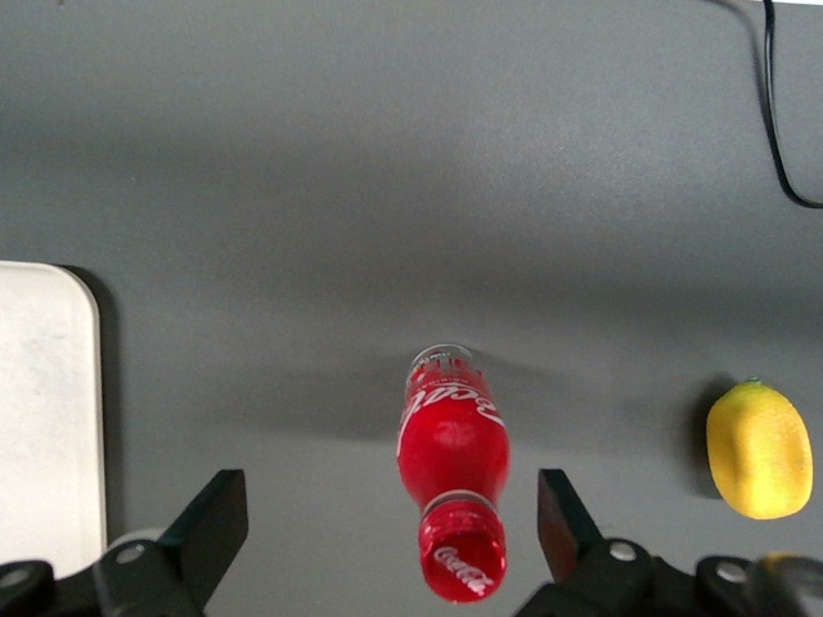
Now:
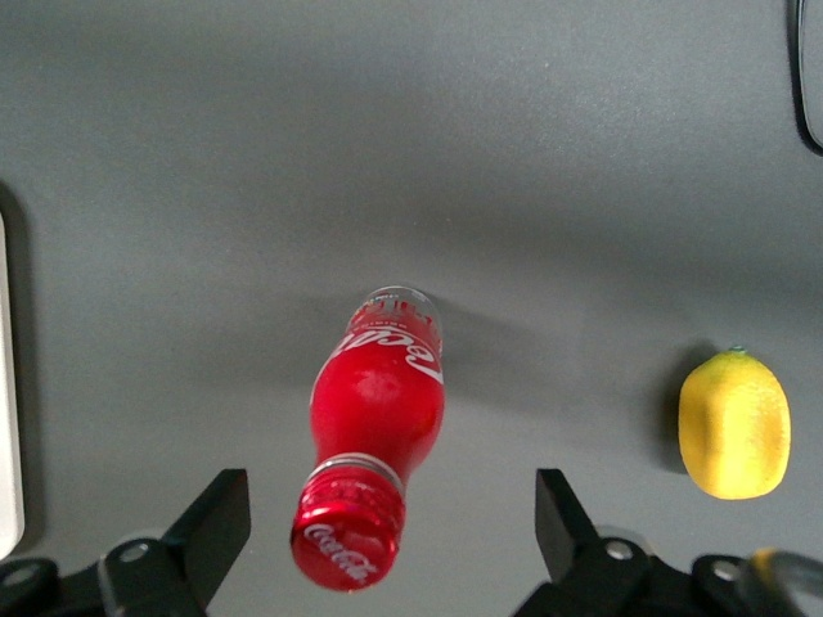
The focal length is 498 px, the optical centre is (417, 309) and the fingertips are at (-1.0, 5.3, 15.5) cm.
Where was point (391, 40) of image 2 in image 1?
[428, 137]
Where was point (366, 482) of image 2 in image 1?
[475, 512]
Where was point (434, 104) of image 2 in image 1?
[468, 186]
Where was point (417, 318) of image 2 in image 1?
[470, 372]
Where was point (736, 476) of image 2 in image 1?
[766, 496]
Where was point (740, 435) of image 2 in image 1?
[765, 457]
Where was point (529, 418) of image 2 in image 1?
[571, 455]
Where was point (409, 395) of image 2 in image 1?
[486, 440]
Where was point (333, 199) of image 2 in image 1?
[384, 272]
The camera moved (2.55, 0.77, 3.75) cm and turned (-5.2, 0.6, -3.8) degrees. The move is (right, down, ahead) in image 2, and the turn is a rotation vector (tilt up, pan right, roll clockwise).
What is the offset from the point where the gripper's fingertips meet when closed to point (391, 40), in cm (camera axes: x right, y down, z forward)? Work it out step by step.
Same point in image 1: (428, 137)
Lens distortion: small
Corrected for the turn = (428, 137) rotated by (5.2, -0.6, 3.8) degrees = (436, 86)
Parallax in y = 86 − 40 = 46 px
Pixels from centre = 86 − 309 = -223 px
Depth = (focal length × move down − pixels from centre × move ahead) ÷ parallax = (498 × 0.77 − (-223) × 3.75) ÷ 46 = (383.46 − (-836.25)) ÷ 46 = 1219.71 ÷ 46 = 26.5 cm
Right of the camera ≈ -1.4 cm
Down from the camera ≈ -14.5 cm
From the fingertips = (right, down, depth) − fingertips = (-1.4, -14.5, 26.5) − (-1.0, 5.3, 15.5) = (-0.4, -19.8, 11.0) cm
Is that point where the fingertips would close? no
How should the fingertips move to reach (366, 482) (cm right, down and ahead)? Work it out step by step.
Same point in image 1: (475, 512)
Lens distortion: small
Corrected for the turn = (475, 512) rotated by (5.2, -0.6, 3.8) degrees = (456, 464)
Parallax in x = 456 − 366 = 90 px
Pixels from centre = 456 − 417 = 39 px
Depth = (focal length × move right − pixels from centre × move ahead) ÷ parallax = (498 × 2.55 − 39 × 3.75) ÷ 90 = (1269.9 − 146.25) ÷ 90 = 1123.65 ÷ 90 = 12.5 cm
Right of the camera = (x − centre x) × depth ÷ focal length = (366 − 417) × 12.5 ÷ 498 = -1.3 cm
Down from the camera = (y − centre y) × depth ÷ focal length = (482 − 309) × 12.5 ÷ 498 = 4.3 cm
From the fingertips = (right, down, depth) − fingertips = (-1.3, 4.3, 12.5) − (-1.0, 5.3, 15.5) = (-0.3, -1.0, -3.0) cm
Is that point where the fingertips would close? maybe
